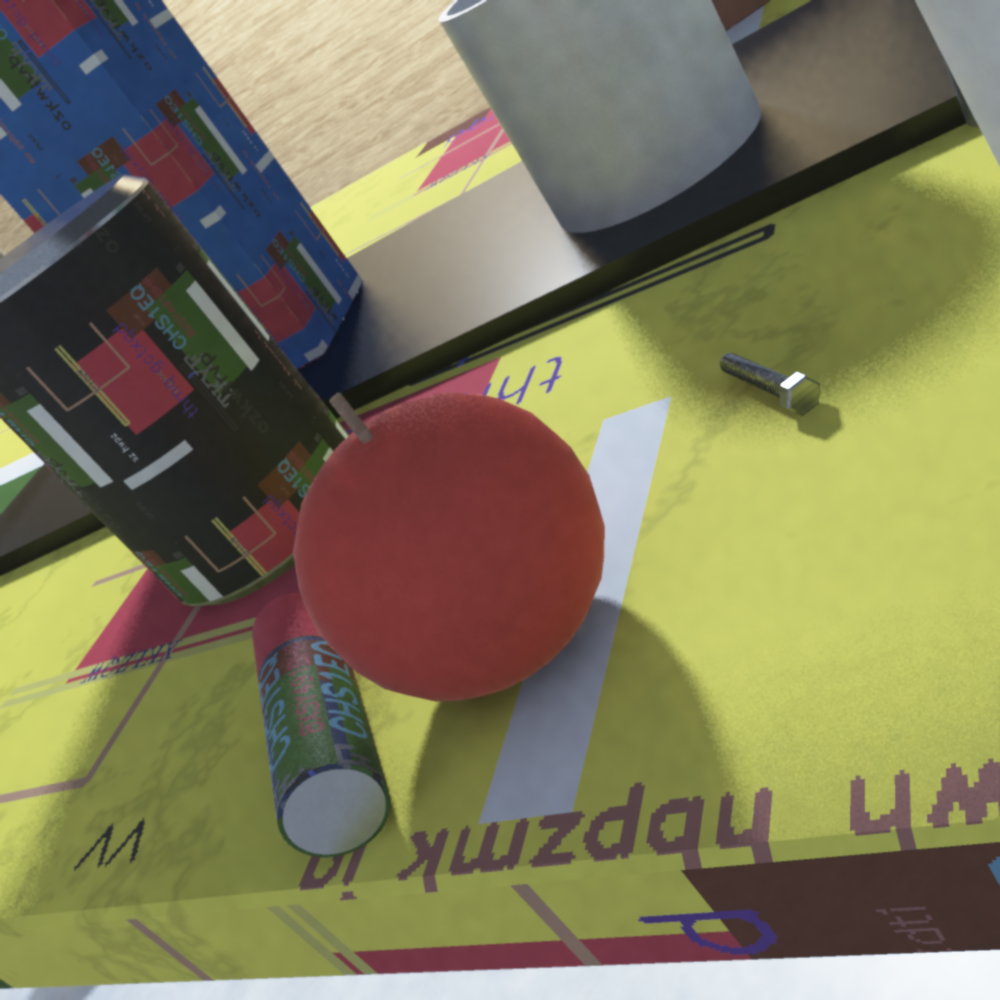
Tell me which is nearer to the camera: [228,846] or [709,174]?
[228,846]

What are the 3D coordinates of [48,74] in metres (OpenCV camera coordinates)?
(-0.158, -0.149, 0.371)

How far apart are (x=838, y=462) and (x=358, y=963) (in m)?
0.138

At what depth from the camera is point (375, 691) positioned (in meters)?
0.238

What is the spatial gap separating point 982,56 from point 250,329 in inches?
9.45

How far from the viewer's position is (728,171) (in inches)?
13.21

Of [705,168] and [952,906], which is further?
[705,168]

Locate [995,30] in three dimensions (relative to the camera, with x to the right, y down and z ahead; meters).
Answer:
(0.041, -0.039, 0.089)

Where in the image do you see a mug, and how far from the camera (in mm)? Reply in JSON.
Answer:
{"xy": [607, 97], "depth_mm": 328}

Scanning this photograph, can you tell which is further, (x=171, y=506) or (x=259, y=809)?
(x=171, y=506)

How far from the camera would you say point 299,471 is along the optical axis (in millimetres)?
306

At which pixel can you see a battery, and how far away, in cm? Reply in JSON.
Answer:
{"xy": [316, 736], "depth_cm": 20.0}

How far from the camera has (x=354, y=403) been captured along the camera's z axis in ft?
1.257

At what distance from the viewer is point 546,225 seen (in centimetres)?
39.6

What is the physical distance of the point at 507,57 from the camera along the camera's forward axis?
33.0 cm

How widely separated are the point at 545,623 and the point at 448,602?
1.9 cm

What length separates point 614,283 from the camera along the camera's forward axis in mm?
337

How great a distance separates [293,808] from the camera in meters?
0.192

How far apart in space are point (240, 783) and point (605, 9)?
0.241m
